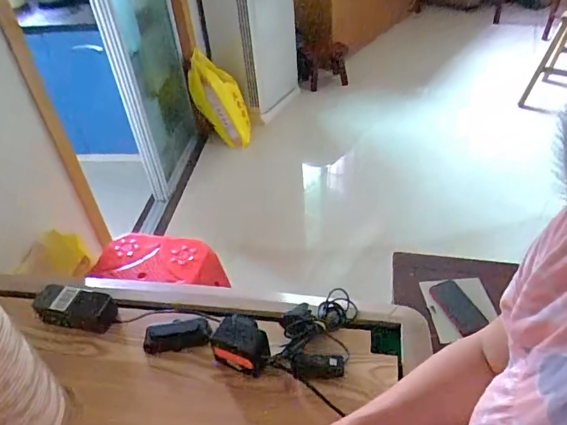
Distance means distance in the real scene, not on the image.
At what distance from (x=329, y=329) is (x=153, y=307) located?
31.7 cm

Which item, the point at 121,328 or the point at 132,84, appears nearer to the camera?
the point at 121,328

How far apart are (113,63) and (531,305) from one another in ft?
7.131

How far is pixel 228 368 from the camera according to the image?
0.725 metres

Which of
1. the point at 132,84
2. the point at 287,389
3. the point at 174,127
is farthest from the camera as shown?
the point at 174,127

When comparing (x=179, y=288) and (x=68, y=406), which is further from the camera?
(x=179, y=288)

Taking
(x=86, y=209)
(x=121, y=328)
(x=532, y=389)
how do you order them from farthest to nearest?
1. (x=86, y=209)
2. (x=121, y=328)
3. (x=532, y=389)

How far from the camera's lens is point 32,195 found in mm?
1432

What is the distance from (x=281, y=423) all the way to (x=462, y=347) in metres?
0.305

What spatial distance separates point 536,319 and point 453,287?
97.6cm

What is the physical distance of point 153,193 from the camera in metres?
2.409

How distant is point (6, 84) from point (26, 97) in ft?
0.170

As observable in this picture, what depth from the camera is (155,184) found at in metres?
2.389

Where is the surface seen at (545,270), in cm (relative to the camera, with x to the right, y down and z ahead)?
(18.3, 4.0, 32.8)

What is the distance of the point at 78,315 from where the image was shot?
80.8 centimetres

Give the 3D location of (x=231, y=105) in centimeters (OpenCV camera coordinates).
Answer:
(-29.1, -59.8, 263.1)

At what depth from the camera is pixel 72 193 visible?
1.473 metres

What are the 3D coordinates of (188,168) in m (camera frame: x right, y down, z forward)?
(-0.586, -0.269, 2.891)

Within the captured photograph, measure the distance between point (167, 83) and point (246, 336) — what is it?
6.094 feet

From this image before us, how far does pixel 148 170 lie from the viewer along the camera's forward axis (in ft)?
7.845

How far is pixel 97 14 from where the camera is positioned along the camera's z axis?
1927 millimetres

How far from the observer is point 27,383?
0.607m

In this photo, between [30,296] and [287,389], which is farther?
[30,296]
